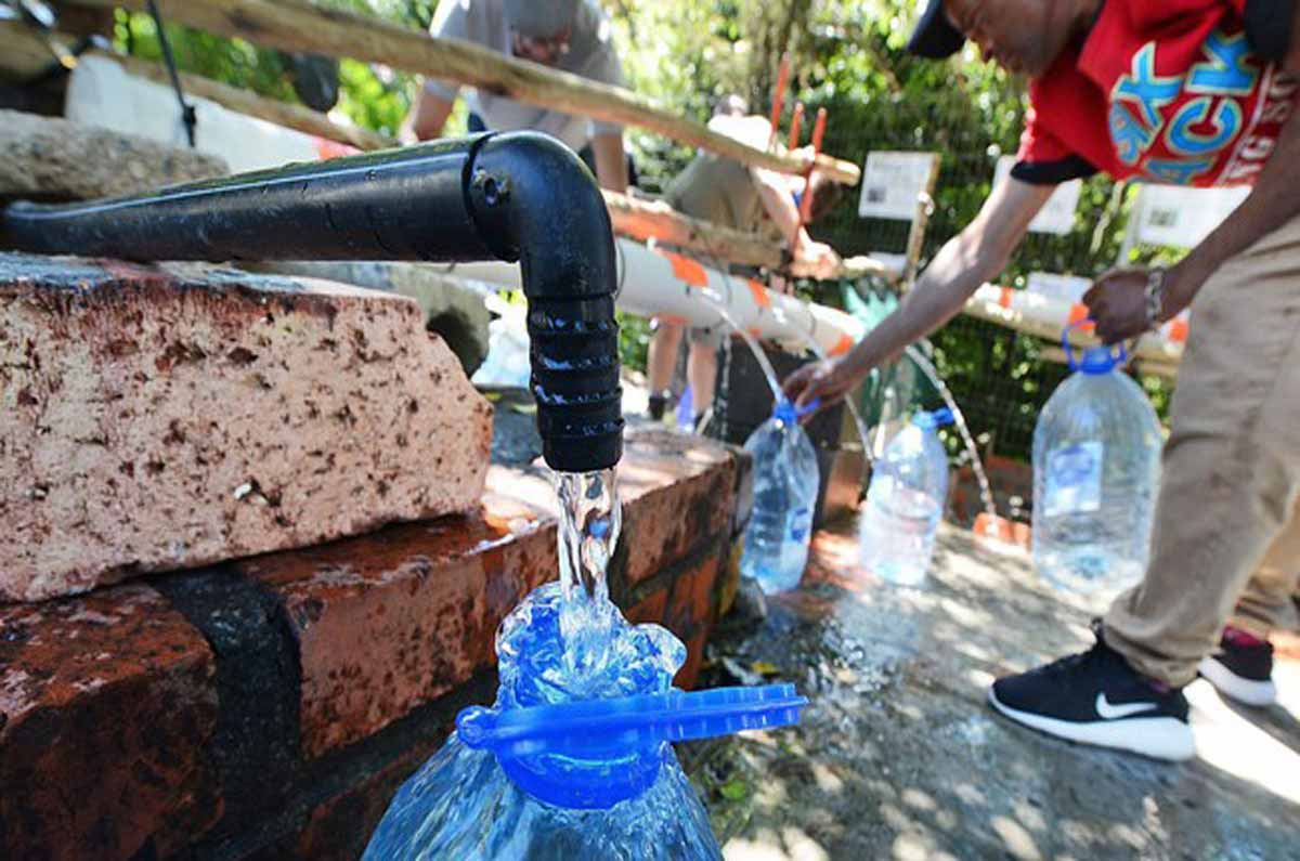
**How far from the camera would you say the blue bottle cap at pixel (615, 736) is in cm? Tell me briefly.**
27.9 centimeters or so.

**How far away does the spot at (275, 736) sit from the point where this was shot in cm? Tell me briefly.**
36.6 centimeters or so.

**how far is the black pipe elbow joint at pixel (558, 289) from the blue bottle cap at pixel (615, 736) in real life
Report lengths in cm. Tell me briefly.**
The distance is about 14.4 centimeters.

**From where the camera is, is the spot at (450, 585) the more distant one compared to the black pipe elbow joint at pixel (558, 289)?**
yes

